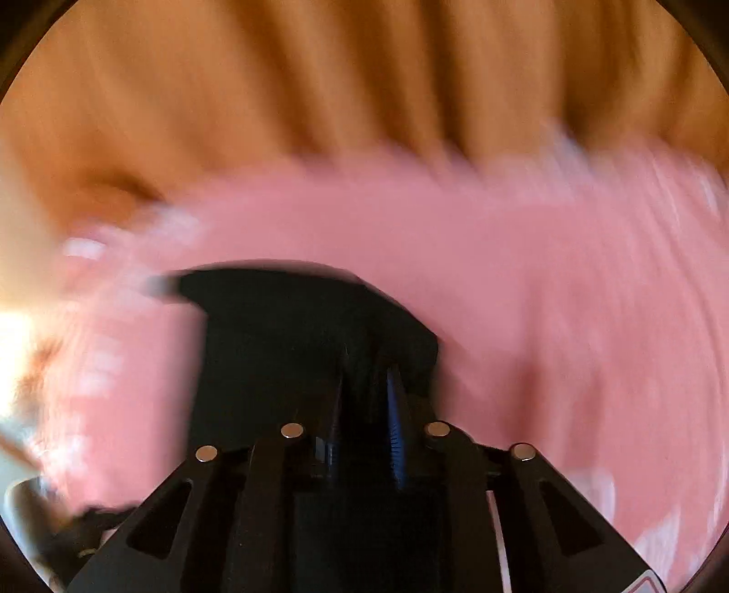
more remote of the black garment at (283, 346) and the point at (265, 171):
The point at (265, 171)
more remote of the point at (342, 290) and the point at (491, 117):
The point at (491, 117)
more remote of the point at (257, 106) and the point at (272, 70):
The point at (257, 106)
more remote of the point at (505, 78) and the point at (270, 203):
The point at (270, 203)
